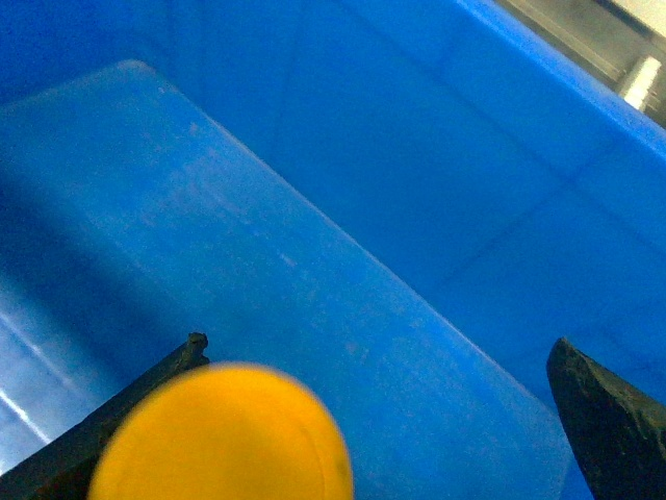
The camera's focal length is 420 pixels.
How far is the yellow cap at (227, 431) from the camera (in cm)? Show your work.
Physical size ≈ 3.6 cm
Edges: (117, 431), (338, 431)
Size in the image = 338 - 117 = 221 px
Distance from the camera = focal length * physical size / size in the image = 420 * 3.6 / 221 = 6.8 cm
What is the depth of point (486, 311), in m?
0.251
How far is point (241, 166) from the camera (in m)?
0.288
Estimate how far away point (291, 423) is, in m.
0.066
